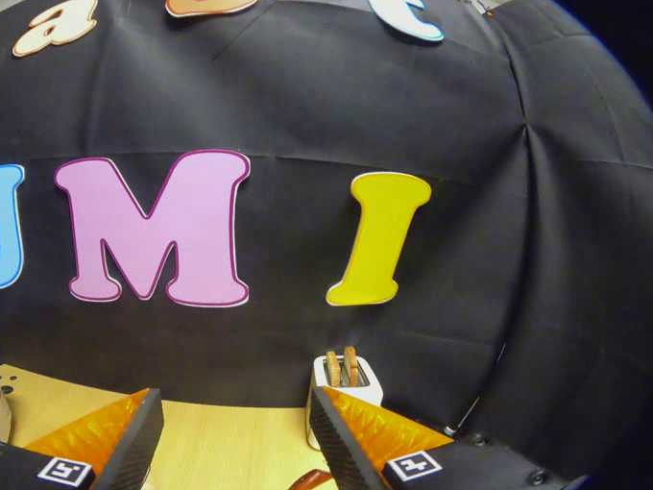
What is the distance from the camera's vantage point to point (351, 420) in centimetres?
11.2

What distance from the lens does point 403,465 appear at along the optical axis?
7.2 cm

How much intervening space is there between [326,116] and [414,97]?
0.681 feet

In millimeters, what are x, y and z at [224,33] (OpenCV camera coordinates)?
(-141, -449, 424)

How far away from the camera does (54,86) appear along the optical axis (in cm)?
33.6

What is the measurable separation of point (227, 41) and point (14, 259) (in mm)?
642

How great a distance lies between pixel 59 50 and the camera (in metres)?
0.316

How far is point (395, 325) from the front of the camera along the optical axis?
0.654 metres

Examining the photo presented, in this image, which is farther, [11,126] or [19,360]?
[19,360]

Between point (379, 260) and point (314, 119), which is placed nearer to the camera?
point (314, 119)

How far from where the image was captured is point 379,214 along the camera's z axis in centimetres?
56.8

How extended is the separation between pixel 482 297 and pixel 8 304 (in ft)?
3.481

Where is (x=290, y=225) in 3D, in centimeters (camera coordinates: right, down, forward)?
(-6.1, -3.8, 52.9)

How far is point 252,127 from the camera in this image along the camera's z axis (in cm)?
47.7

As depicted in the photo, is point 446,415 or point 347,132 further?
point 446,415

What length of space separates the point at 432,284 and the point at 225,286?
427 millimetres

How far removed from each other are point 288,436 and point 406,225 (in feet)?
1.749

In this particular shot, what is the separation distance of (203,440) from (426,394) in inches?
20.46

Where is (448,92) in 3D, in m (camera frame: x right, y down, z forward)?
(0.301, -0.367, 0.569)

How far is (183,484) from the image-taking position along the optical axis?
32.6cm

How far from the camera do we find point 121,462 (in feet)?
0.193
